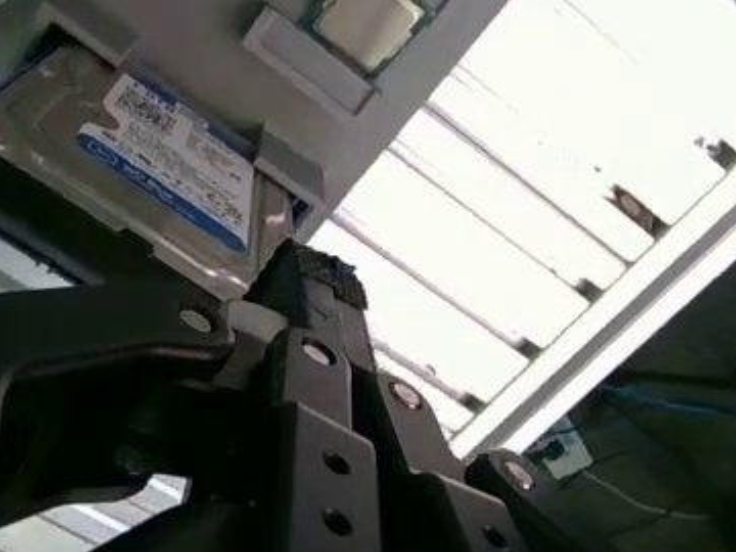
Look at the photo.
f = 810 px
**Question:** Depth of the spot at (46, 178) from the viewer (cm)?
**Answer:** 19.3 centimetres

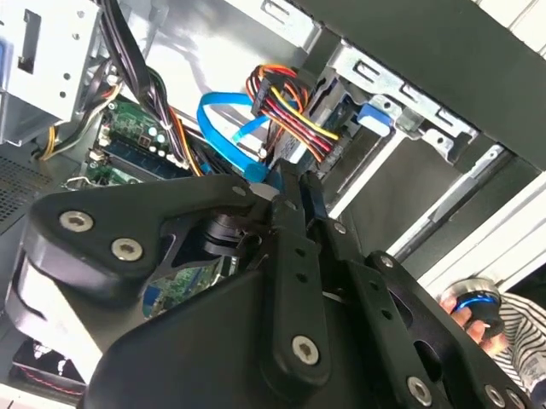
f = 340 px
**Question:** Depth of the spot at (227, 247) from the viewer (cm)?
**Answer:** 11.3 centimetres

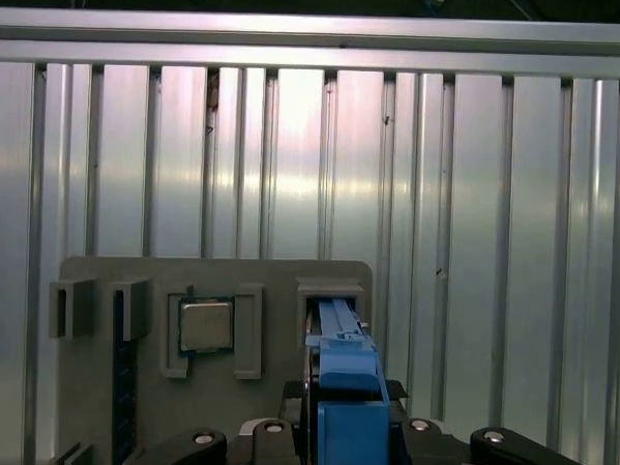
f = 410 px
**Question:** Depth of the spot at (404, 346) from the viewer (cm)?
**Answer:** 27.5 centimetres

